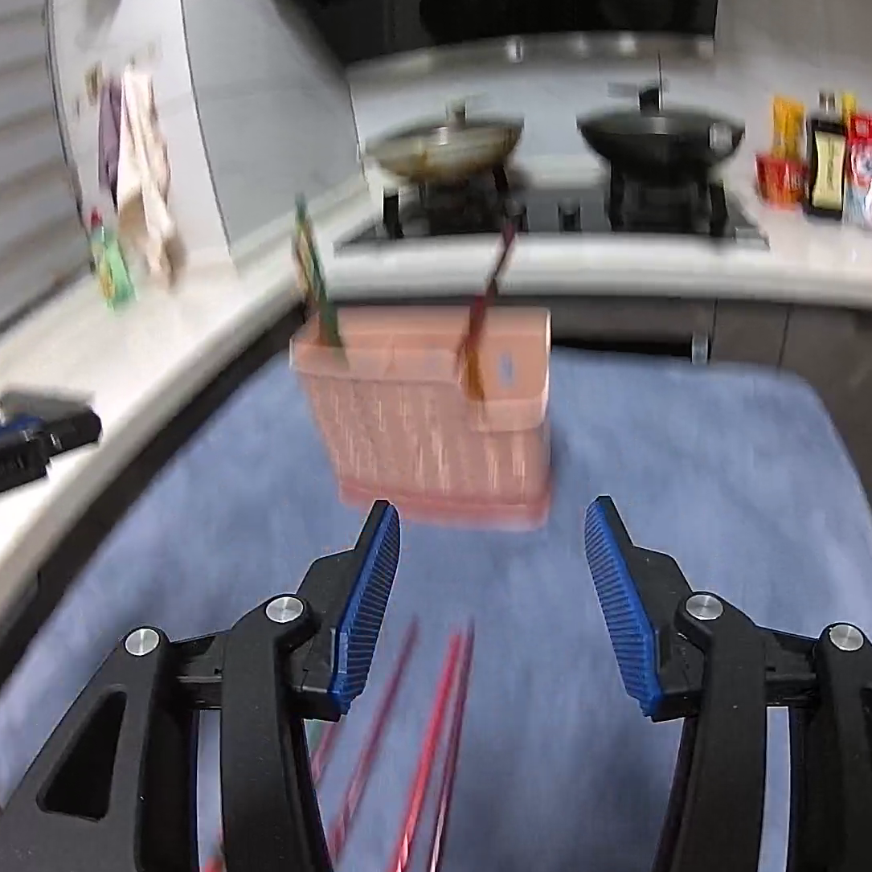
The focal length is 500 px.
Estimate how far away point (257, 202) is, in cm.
85.7
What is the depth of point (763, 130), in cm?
96.1
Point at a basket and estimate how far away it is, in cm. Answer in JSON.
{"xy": [405, 436], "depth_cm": 35.6}
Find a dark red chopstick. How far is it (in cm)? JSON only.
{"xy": [468, 646], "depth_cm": 29.9}
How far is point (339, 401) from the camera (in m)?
0.355
